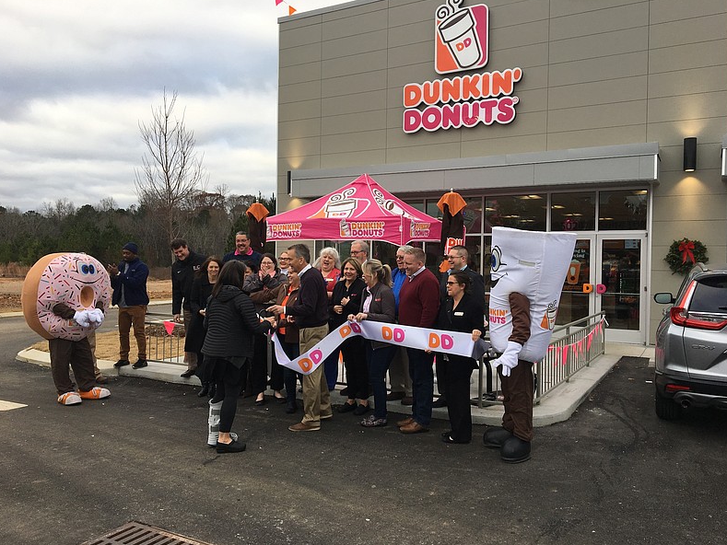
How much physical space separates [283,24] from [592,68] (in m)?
9.23

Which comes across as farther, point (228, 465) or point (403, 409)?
point (403, 409)

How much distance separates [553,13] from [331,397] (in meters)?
10.8

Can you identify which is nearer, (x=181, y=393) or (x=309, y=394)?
(x=309, y=394)

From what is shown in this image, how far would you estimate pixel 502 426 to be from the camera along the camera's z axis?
5.86 metres

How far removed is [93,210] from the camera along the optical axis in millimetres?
61542

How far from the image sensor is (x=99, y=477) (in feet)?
16.1

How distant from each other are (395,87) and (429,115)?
1.36m

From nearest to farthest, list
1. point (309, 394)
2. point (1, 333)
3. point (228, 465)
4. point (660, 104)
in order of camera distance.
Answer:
point (228, 465)
point (309, 394)
point (660, 104)
point (1, 333)

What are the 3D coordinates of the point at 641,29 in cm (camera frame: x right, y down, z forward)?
(605, -528, 1242)

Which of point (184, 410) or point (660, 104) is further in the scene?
point (660, 104)

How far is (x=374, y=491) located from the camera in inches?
181

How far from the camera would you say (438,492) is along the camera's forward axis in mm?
4561

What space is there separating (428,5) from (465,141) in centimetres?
381

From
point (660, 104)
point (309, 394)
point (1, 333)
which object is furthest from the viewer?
point (1, 333)

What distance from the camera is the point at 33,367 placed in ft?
33.9

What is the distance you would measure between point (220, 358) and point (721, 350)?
483 centimetres

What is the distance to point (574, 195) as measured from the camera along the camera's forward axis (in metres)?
13.3

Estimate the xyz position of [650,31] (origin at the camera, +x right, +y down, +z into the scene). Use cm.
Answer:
(620, -521, 1235)

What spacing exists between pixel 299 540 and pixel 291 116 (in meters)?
14.9

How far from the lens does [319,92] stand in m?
16.6

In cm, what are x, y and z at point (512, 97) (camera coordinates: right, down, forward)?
(360, -423, 1378)

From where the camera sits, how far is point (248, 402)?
297 inches
